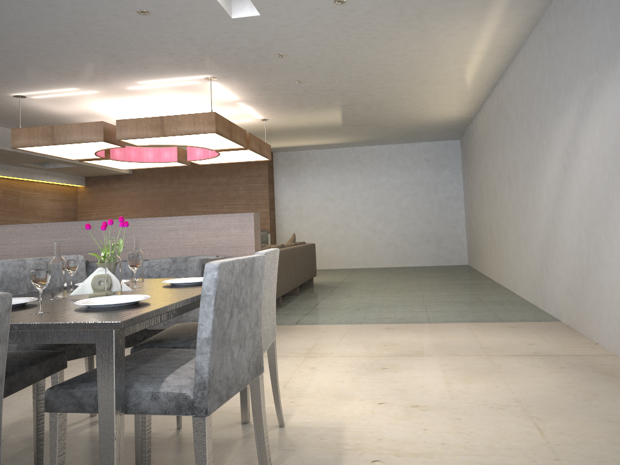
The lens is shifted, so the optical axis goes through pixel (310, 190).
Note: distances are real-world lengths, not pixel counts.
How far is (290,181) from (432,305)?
6.19 metres

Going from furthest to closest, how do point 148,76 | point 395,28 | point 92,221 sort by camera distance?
point 148,76, point 92,221, point 395,28

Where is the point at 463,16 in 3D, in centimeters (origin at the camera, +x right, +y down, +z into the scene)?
(124, -141, 433)

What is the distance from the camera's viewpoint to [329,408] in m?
2.49

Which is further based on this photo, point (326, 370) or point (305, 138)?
point (305, 138)

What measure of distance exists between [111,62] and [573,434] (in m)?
4.73

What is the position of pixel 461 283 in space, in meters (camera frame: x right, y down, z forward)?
(2.08, 1.28, 7.36)

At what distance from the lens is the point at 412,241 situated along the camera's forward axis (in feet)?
35.4

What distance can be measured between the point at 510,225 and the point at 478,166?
7.81 feet

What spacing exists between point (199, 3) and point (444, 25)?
2046 mm

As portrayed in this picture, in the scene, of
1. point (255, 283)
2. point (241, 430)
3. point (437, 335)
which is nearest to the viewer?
point (255, 283)

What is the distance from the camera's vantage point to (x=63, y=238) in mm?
5136

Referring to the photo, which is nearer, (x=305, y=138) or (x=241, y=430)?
(x=241, y=430)

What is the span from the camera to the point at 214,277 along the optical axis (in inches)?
53.8

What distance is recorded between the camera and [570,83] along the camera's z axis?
380 cm

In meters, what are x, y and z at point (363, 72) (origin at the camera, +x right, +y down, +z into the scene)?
(0.58, -1.27, 5.81)

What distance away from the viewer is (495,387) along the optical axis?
8.85 feet

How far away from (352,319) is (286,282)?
128 centimetres

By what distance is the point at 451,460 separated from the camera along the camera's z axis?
1.89m

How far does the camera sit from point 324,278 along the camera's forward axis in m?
9.06

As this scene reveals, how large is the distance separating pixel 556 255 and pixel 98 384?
13.2ft

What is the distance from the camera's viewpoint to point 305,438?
215 cm

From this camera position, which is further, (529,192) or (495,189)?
(495,189)
